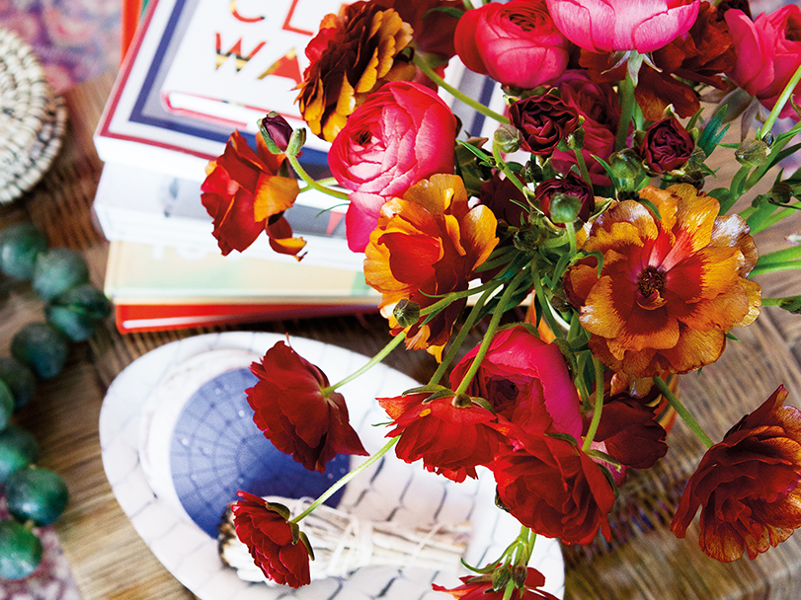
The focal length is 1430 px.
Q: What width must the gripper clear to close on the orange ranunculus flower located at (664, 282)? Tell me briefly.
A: 7 centimetres, roughly.
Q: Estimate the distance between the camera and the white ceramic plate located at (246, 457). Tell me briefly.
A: Estimated at 75 centimetres.
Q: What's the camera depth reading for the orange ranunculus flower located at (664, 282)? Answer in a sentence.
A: That's 50 centimetres.
